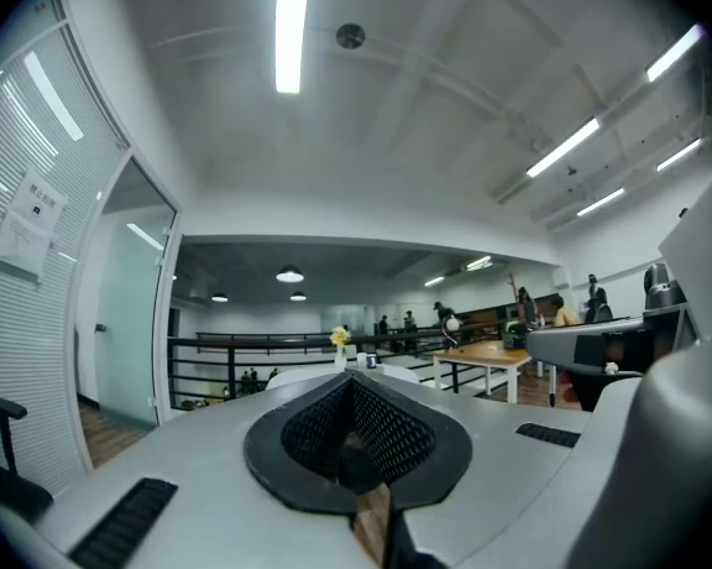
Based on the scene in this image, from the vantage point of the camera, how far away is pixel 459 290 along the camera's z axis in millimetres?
6057

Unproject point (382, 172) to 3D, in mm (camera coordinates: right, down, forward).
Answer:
(412, -1688, 2566)

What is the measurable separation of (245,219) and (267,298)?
4451mm

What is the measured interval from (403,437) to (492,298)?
6.526 m

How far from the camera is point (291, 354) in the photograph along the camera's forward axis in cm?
604.4

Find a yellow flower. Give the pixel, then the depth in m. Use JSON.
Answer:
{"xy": [339, 338], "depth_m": 1.498}

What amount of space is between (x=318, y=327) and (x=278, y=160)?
5023 mm

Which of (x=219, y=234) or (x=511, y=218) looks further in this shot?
(x=511, y=218)

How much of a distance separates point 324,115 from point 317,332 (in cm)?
567.2

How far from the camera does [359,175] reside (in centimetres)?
244.5

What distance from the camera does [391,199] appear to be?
2.481 meters

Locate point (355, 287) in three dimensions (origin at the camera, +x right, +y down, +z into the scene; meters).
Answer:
(-0.018, 0.107, 6.437)

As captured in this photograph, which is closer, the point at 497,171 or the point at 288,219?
the point at 288,219

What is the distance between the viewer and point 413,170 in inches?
108.26

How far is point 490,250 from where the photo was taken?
2801 mm

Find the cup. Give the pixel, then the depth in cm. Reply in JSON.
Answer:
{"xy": [370, 363], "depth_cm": 127.0}

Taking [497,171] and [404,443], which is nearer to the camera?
[404,443]

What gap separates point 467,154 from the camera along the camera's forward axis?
8.072 ft

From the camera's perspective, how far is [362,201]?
2351 millimetres
